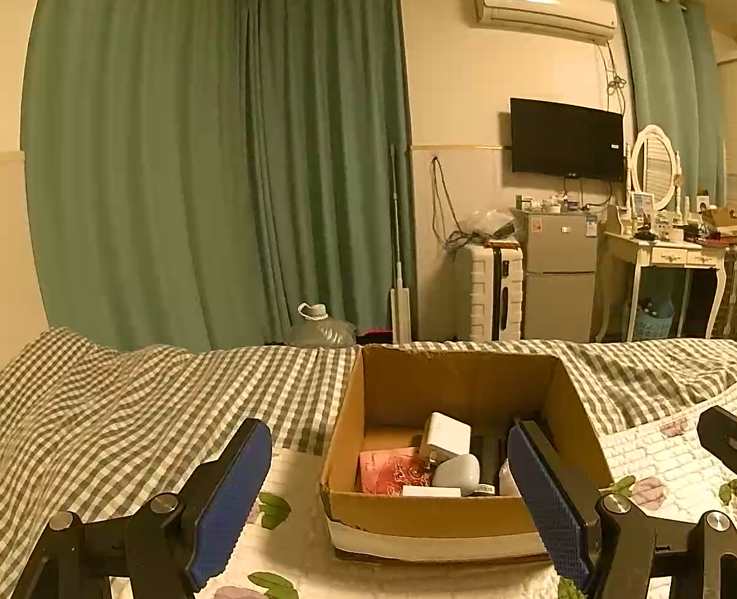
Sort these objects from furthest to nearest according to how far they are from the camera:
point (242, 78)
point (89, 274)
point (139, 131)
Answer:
1. point (242, 78)
2. point (139, 131)
3. point (89, 274)

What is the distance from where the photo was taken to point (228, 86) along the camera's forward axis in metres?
1.811

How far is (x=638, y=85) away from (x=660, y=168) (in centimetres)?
55.4

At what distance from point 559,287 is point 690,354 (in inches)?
53.82

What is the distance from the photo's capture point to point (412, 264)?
7.463ft

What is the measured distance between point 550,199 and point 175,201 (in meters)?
1.820

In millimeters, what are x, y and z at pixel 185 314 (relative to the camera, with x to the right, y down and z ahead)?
(-727, 51, 1427)

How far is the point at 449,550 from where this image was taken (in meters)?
0.250

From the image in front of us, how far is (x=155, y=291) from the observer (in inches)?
49.41

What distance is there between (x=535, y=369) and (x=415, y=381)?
0.133 meters

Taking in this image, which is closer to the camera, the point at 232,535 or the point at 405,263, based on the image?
the point at 232,535

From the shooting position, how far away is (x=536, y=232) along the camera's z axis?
175.0 centimetres

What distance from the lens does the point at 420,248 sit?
88.14 inches

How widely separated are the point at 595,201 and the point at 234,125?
2136mm

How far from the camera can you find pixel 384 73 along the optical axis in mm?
2007

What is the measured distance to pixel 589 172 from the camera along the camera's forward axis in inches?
75.89

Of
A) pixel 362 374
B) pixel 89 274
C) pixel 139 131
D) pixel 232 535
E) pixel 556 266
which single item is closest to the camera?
pixel 232 535

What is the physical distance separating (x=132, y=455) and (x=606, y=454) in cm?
53.9

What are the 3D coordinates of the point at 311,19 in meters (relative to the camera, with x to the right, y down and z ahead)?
(-0.371, -1.738, 1.931)

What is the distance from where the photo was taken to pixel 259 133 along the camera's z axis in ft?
6.883

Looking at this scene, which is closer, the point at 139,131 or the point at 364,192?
the point at 139,131

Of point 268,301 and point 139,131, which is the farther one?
point 268,301

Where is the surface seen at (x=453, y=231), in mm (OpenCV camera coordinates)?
(483, -394, 2181)
